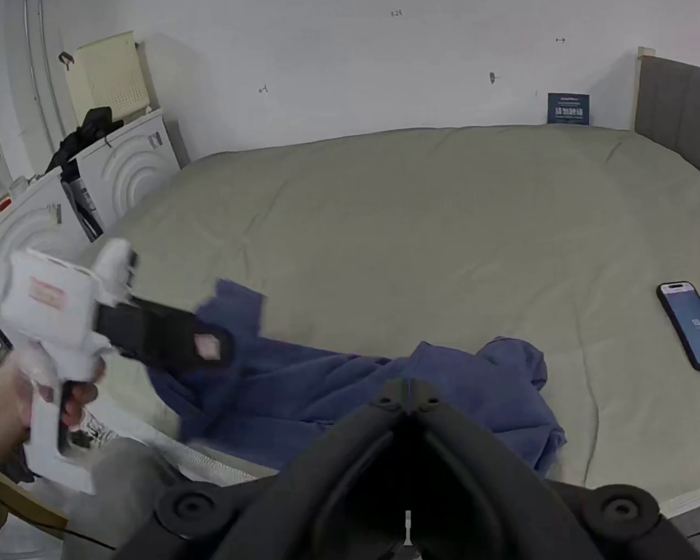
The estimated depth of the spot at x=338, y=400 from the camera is 28 cm.
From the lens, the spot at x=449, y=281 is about 43 cm away.
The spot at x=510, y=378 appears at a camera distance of 24 cm.
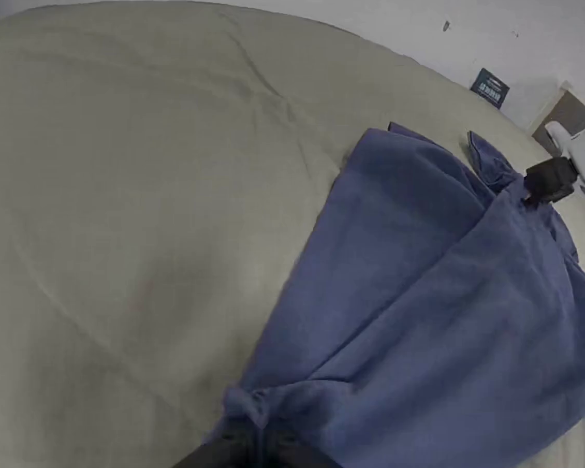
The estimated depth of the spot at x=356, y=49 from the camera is 60 cm.
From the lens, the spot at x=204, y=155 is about 18 cm away.
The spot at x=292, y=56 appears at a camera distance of 38 cm.
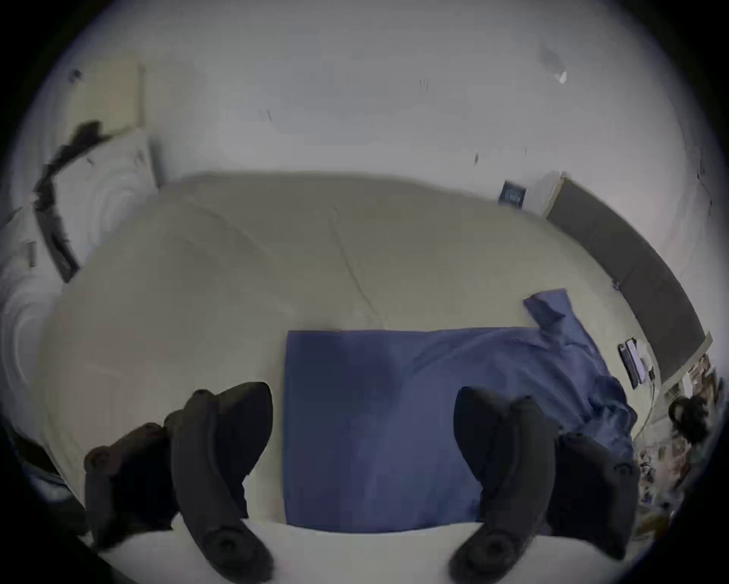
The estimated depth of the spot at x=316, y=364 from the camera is 23 cm.
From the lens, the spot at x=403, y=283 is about 35 cm away.
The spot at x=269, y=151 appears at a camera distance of 75 cm.
